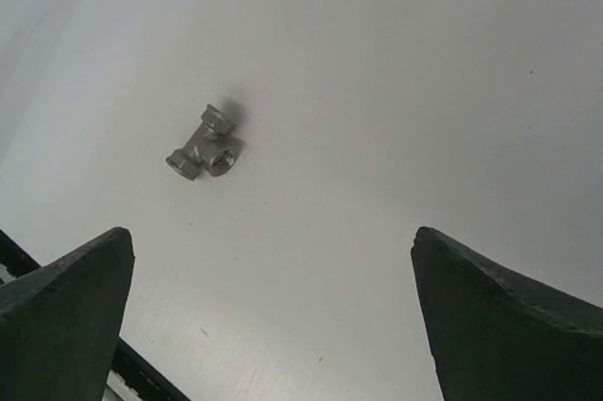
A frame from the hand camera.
gripper pushed 100 millimetres where it points... still short of the grey fitting at <211, 151>? Yes.
Is the grey fitting at <211, 151> on the gripper's right or left side? Left.
